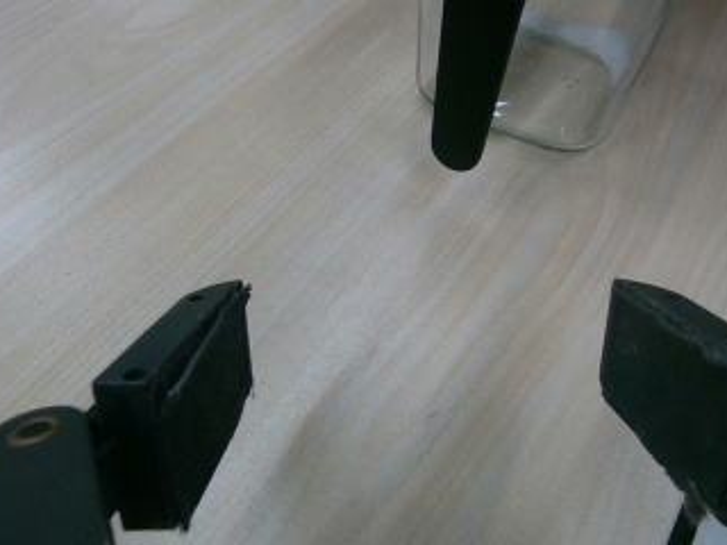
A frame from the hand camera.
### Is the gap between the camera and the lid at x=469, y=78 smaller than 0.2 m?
Yes.

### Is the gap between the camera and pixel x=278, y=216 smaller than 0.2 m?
Yes.

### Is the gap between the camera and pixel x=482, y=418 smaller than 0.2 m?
Yes.

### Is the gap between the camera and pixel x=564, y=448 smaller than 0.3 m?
Yes.

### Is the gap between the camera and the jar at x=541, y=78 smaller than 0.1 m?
No.

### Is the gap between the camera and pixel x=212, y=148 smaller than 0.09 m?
No.

